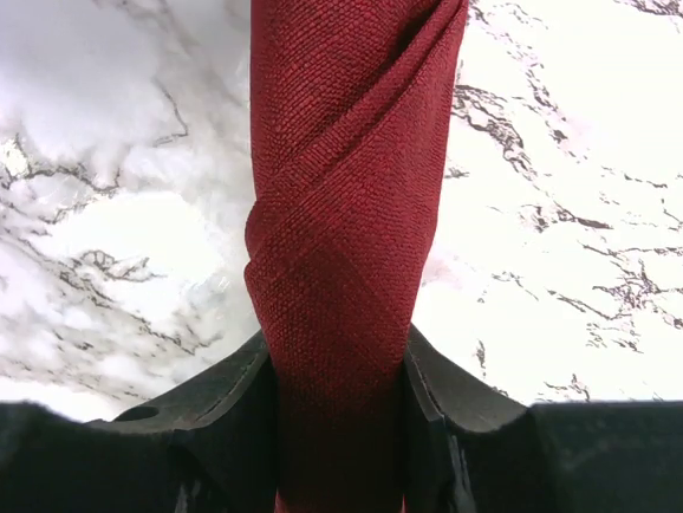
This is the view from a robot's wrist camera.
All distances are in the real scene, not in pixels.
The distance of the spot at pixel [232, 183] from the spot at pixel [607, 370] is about 15 centimetres.
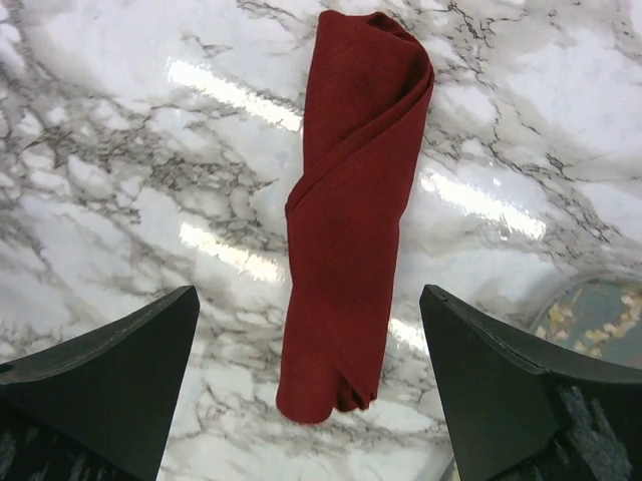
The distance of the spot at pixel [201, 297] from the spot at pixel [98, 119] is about 15 centimetres.
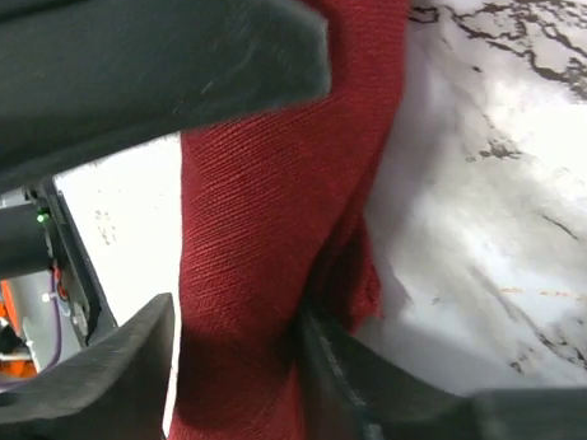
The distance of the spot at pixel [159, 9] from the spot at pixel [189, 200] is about 5 centimetres.
